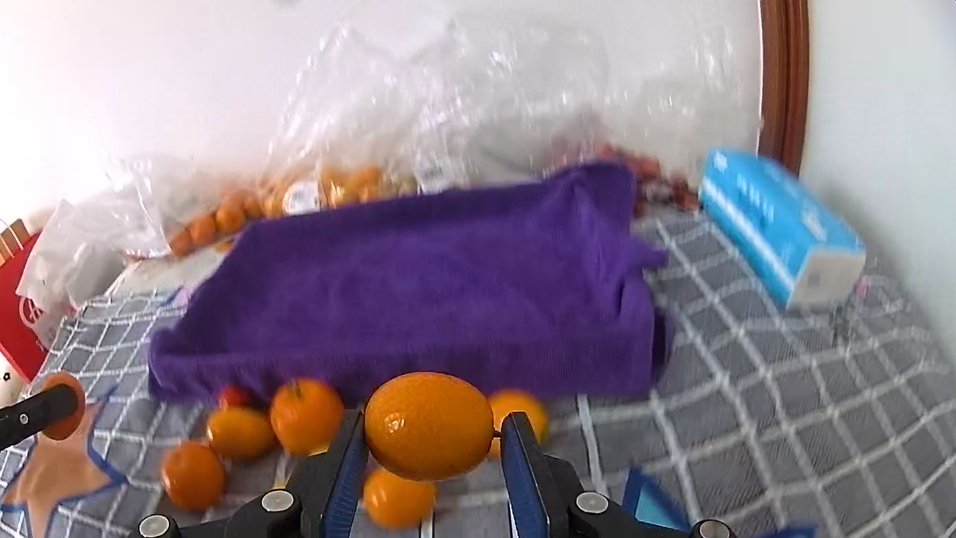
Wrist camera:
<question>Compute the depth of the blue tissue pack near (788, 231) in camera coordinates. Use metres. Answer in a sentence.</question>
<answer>From the lens, the blue tissue pack near (788, 231) is about 0.214 metres away.</answer>
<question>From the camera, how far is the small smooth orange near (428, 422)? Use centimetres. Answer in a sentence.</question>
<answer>From the lens, the small smooth orange near (428, 422) is about 10.2 centimetres away.</answer>
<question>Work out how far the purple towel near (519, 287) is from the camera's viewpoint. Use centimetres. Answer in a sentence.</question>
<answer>The purple towel near (519, 287) lies at roughly 29.7 centimetres from the camera.</answer>
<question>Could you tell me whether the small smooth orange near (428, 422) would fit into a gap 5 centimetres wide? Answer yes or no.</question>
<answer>yes</answer>
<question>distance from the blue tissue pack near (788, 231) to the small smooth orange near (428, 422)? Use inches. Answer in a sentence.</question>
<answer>The distance of the blue tissue pack near (788, 231) from the small smooth orange near (428, 422) is about 11.4 inches.</answer>
